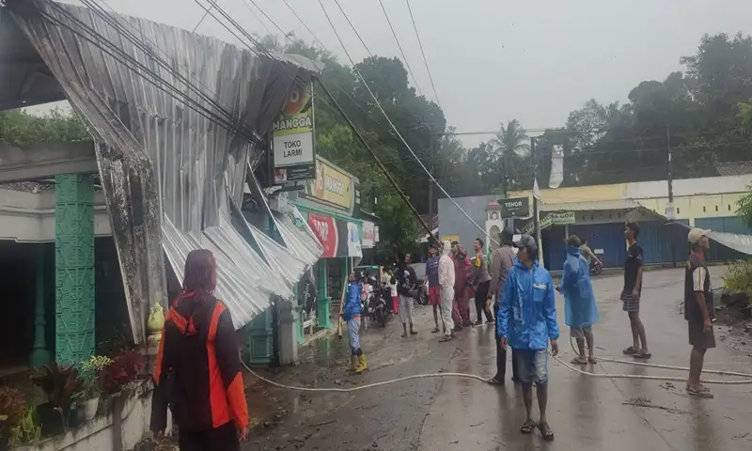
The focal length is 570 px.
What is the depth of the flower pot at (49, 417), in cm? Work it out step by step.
Edge pixels: (45, 402), (55, 435)
Actual span ~ 27.3 cm
Apparent span = sqrt((55 - 45)**2 + (435 - 402)**2) = 34 px
Depth = focal length * actual span / apparent span = 570 * 27.3 / 34 = 457.7 cm
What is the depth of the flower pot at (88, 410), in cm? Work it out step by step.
Edge pixels: (91, 397), (86, 420)
Actual span ~ 20.2 cm
Apparent span = sqrt((91 - 86)**2 + (420 - 397)**2) = 24 px
Depth = focal length * actual span / apparent span = 570 * 20.2 / 24 = 479.8 cm
